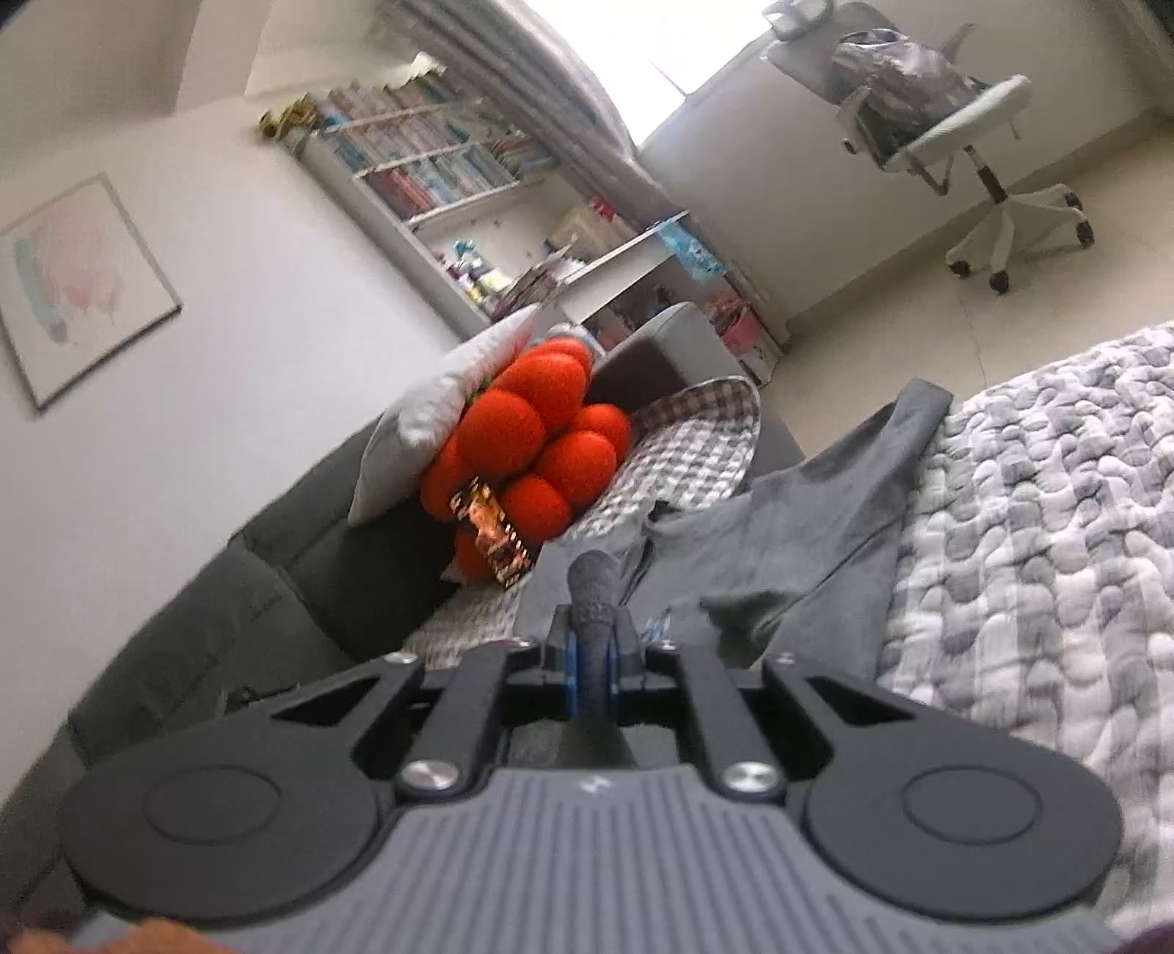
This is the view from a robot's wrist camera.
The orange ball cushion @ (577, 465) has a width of 10.4cm.
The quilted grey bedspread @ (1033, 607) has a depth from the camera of 14.7cm.
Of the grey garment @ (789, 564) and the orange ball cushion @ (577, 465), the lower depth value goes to the grey garment.
